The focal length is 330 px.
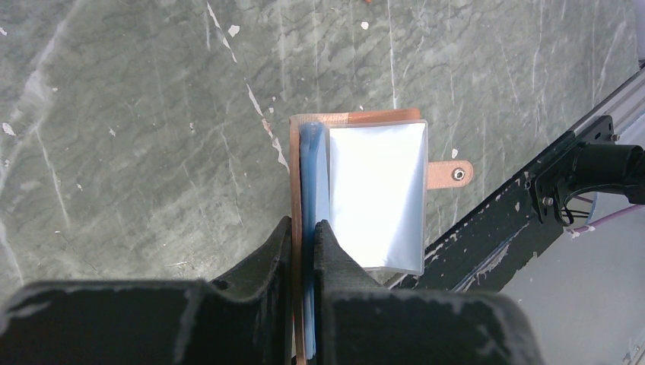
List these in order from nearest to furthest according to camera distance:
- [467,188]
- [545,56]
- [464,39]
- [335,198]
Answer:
[335,198]
[464,39]
[467,188]
[545,56]

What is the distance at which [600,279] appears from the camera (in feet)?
1.77

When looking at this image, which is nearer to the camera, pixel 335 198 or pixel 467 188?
pixel 335 198

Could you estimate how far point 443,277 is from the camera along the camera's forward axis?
358 millimetres

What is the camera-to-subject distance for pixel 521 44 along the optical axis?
0.38m

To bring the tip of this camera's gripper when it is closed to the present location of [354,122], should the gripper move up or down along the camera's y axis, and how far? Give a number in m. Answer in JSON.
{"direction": "up", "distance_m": 0.053}

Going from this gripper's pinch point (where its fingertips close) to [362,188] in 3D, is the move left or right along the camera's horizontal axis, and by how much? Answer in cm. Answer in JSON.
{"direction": "right", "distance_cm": 2.9}

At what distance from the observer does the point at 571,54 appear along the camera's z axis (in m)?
0.42

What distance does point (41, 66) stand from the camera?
0.18 metres

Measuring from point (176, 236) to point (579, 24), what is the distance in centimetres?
54.0

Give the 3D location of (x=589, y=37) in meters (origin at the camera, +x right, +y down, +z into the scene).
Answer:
(0.362, -0.199, 0.440)

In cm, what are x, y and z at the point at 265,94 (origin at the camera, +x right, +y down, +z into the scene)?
(-4.2, -6.7, 24.5)

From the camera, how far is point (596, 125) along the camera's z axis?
1.509ft

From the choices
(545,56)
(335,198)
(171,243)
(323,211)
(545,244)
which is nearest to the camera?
(323,211)

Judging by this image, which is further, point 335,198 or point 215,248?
point 215,248

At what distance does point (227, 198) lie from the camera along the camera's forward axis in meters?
0.24

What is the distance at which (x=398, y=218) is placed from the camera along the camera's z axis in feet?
0.63

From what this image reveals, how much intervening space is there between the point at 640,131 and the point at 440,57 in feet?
1.52

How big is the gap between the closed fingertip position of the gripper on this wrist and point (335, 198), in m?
0.04

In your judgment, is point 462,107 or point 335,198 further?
point 462,107

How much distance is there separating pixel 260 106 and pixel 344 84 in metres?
0.08

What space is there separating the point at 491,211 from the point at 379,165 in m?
0.27

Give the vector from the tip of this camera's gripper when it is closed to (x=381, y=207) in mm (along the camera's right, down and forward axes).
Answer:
(41, -4, 41)

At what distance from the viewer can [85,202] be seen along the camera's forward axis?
20.1 centimetres

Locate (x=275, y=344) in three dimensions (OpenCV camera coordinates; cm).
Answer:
(-0.9, 3.0, 6.2)

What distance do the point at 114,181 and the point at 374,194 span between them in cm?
16.3

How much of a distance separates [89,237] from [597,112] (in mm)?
627
